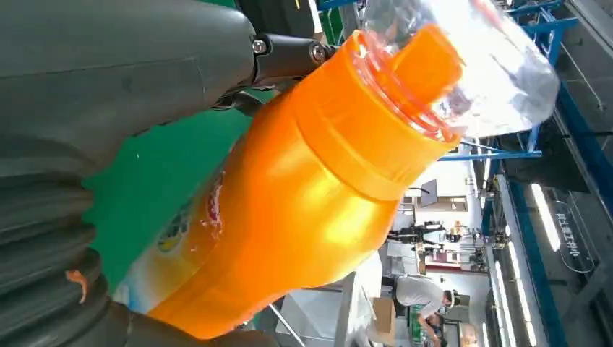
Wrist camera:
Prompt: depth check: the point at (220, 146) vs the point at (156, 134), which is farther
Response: the point at (220, 146)

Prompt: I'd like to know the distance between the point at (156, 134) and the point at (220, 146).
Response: 149 mm

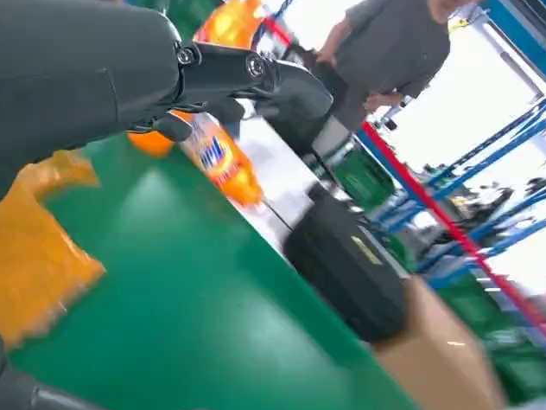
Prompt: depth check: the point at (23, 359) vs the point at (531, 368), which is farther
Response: the point at (531, 368)

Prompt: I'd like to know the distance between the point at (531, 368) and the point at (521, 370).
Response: 58 mm

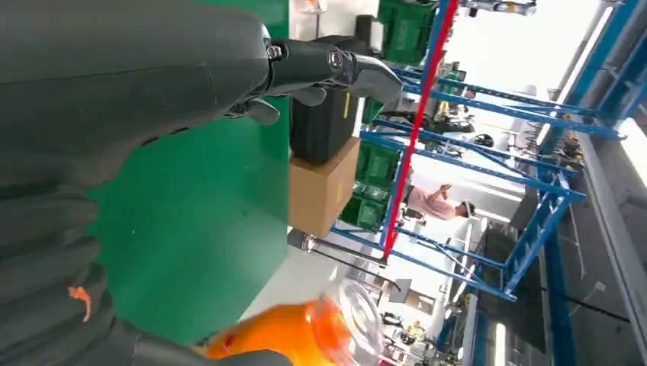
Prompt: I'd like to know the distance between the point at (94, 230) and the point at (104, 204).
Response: 32 mm

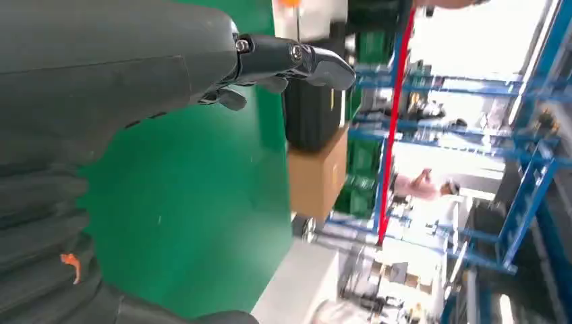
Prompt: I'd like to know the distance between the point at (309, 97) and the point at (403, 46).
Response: 1655 mm

